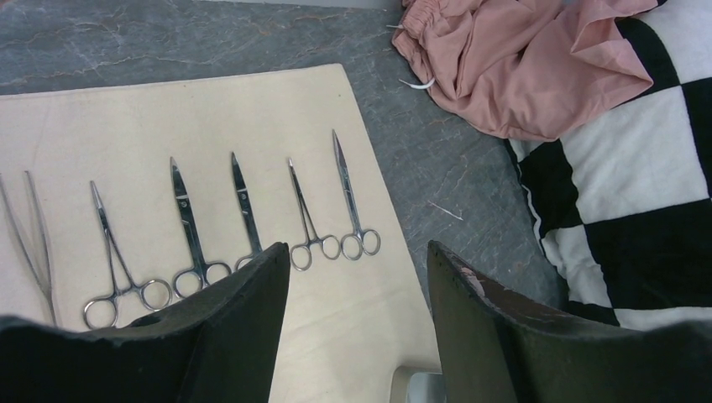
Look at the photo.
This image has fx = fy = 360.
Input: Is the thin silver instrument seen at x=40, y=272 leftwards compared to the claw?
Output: yes
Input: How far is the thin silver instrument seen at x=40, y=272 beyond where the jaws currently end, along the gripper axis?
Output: 59 millimetres
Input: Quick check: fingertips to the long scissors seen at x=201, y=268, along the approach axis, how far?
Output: 91 millimetres
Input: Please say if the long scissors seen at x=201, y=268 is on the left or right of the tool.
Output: left
